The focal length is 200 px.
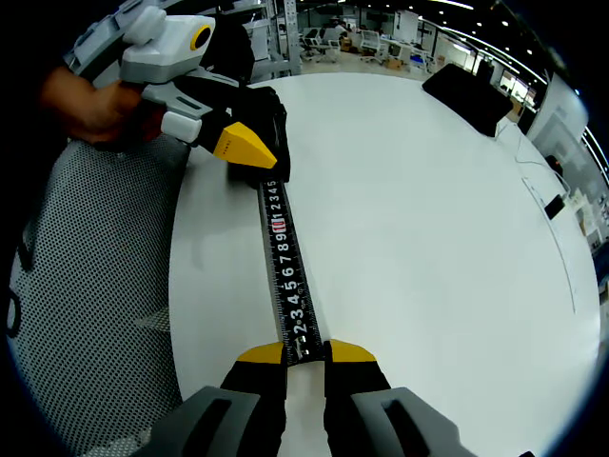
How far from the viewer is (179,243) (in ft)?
0.560

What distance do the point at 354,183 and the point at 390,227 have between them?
0.057 m

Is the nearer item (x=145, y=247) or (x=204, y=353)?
(x=204, y=353)

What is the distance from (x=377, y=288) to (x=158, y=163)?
11.93 inches

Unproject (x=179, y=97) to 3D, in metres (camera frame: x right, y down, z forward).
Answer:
(-0.108, -0.122, 0.113)

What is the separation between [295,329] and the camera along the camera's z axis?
0.108 m

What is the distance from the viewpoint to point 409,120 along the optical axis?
246 mm

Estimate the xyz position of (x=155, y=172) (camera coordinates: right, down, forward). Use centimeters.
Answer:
(-20.2, -9.1, 20.3)

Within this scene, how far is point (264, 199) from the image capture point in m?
0.173

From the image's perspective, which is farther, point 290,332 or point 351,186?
point 351,186

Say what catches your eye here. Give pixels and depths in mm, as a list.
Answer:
- extended blade (284,262): 134 mm

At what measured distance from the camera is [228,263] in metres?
0.159

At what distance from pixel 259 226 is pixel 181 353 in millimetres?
132

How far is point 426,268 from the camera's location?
0.145 m

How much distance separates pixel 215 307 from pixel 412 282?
157 mm

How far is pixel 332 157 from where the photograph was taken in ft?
0.686

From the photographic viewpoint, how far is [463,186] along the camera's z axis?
0.184 meters

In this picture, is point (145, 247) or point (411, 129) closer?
point (145, 247)
